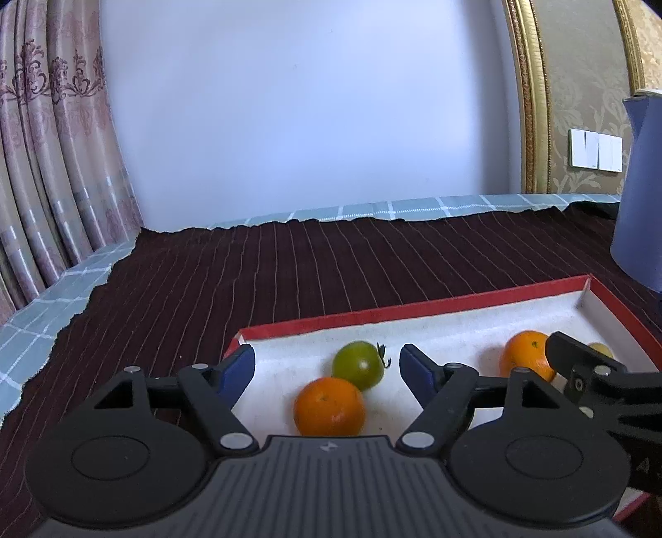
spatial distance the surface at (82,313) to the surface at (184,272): 7.2 inches
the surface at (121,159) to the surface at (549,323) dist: 48.3 inches
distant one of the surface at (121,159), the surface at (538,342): The surface at (121,159)
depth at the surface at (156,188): 36.2 inches
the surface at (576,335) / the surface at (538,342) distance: 3.3 inches
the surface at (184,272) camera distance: 16.3 inches
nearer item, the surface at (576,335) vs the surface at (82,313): The surface at (576,335)
